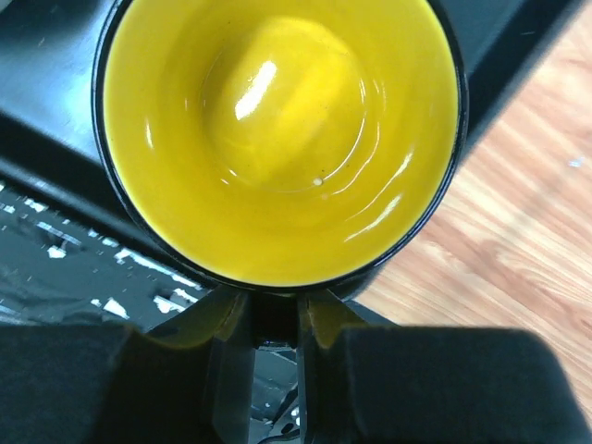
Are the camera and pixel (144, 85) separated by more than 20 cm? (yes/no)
no

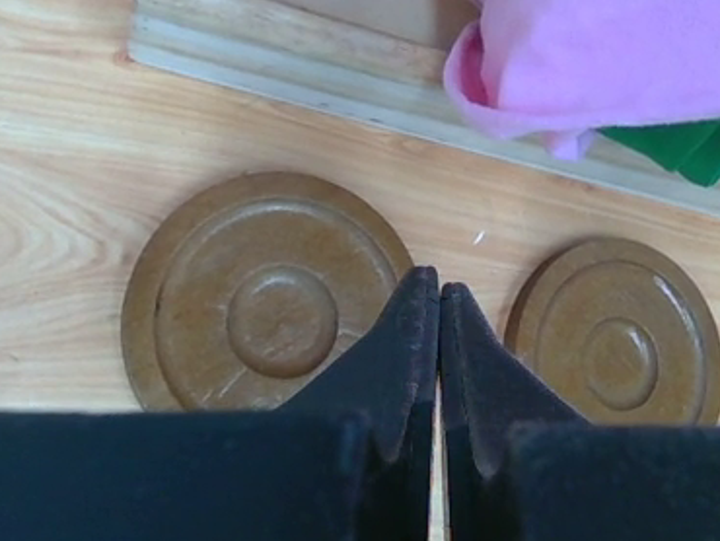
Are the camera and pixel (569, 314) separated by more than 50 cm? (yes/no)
no

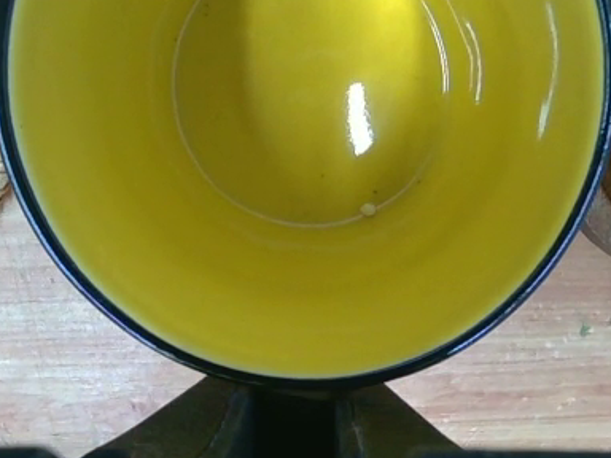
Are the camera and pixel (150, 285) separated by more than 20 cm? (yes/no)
no

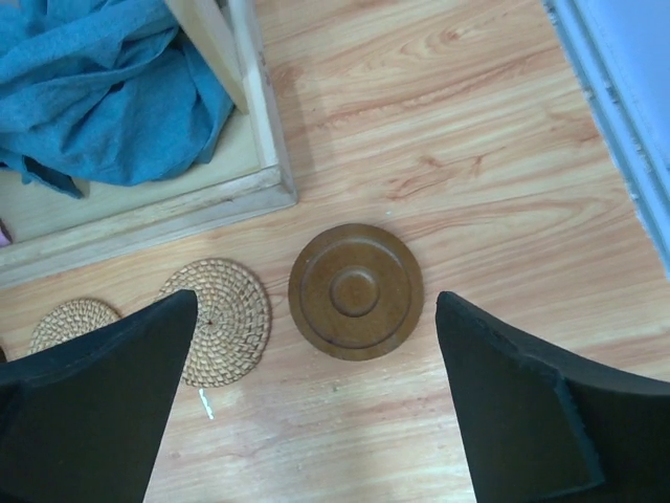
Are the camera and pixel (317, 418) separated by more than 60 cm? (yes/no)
no

